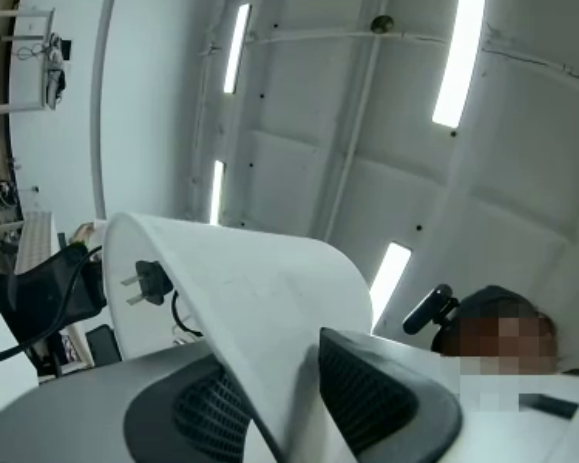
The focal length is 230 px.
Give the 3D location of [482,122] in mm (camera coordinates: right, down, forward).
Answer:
(1854, -1013, 1718)

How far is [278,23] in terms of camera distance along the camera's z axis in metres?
2.632

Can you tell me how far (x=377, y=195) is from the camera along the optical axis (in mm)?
2571

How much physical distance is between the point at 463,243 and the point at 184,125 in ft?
14.603

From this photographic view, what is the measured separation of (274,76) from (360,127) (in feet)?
5.176

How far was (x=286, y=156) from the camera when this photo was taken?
10.201 ft

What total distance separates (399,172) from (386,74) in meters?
1.098

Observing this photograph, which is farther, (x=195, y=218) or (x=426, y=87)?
(x=195, y=218)

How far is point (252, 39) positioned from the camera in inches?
101.21

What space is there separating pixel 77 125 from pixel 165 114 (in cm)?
140.7

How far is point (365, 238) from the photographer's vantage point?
9.146 ft

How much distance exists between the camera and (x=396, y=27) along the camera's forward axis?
1.849 metres

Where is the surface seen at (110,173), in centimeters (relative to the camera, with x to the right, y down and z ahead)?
(-287.4, -89.2, 312.5)

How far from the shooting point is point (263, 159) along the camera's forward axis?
3.381 m

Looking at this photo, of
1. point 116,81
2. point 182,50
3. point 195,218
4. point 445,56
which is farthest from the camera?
point 195,218

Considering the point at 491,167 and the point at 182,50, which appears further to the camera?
the point at 182,50

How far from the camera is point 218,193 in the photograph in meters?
3.207

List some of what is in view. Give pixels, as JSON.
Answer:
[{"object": "plug", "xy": [148, 280]}]
